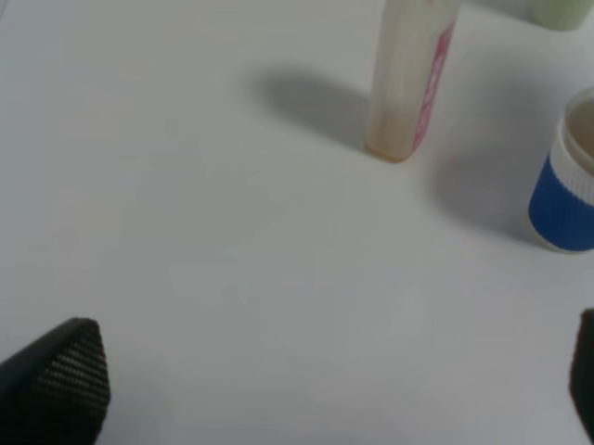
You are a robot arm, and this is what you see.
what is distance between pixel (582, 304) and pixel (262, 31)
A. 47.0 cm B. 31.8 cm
B
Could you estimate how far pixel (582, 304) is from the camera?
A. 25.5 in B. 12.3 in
B
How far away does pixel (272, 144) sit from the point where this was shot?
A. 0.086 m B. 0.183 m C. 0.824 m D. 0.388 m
D
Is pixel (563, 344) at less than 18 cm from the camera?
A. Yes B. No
B
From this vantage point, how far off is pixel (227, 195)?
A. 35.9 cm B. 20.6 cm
A
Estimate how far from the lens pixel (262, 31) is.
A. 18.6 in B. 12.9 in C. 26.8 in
A
